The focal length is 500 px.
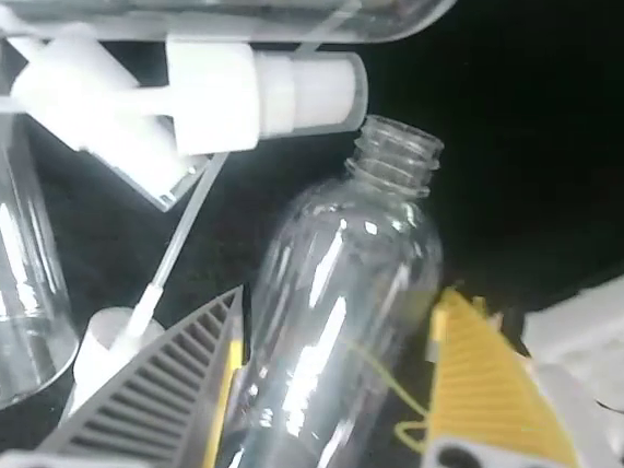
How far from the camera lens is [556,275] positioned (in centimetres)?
14.4

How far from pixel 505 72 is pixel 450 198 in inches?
1.36

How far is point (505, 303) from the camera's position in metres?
0.149

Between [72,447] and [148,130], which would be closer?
[72,447]

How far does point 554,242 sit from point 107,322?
0.137 metres

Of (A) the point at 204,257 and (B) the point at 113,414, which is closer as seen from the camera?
(B) the point at 113,414

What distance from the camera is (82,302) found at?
0.542 ft

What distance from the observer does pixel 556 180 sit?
0.439 ft

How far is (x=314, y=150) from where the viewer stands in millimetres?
138

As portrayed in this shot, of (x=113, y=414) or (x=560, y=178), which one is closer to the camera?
(x=113, y=414)

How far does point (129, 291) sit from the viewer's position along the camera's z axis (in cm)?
16.1

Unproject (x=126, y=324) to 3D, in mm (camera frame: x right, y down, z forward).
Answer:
(-60, 29, 159)

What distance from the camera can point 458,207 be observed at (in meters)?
0.139

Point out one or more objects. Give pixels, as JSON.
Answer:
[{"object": "uncapped bottle", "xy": [366, 227]}]

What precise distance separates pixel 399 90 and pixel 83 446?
4.14 inches

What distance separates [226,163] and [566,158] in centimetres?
9.1

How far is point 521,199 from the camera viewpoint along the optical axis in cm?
13.6

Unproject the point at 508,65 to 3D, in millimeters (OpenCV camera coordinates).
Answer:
(48, -42, 124)
